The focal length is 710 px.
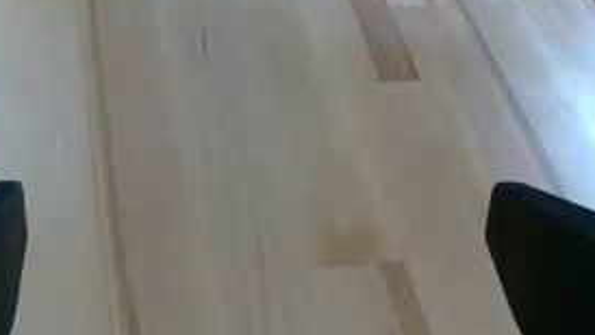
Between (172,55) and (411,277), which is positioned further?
(172,55)

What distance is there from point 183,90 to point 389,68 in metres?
0.11

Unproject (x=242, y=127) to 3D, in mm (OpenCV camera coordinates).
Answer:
(-27, -19, 334)

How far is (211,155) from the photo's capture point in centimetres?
32.0

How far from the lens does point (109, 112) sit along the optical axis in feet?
1.05

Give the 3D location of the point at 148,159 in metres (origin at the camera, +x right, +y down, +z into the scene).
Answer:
(-0.067, -0.003, 0.311)

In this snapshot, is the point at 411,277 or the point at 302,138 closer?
the point at 411,277

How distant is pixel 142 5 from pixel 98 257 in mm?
143

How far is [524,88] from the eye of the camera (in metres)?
0.39

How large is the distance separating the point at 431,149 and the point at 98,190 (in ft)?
0.53

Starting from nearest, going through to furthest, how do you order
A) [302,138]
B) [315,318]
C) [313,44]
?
[315,318] → [302,138] → [313,44]

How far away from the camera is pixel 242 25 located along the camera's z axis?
368mm

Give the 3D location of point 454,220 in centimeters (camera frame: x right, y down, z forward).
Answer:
(7.0, 2.3, 33.5)

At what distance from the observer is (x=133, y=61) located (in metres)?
0.34

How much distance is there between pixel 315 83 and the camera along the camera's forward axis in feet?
1.18

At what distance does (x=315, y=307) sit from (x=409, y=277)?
0.148ft

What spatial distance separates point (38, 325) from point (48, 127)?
9.0 centimetres

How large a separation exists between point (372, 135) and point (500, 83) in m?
0.09

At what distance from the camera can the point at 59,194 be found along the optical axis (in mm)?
291

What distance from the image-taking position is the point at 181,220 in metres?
0.30

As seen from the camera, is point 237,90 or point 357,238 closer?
point 357,238

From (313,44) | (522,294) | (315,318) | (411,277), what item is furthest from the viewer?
(313,44)

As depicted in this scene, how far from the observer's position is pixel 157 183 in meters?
0.31
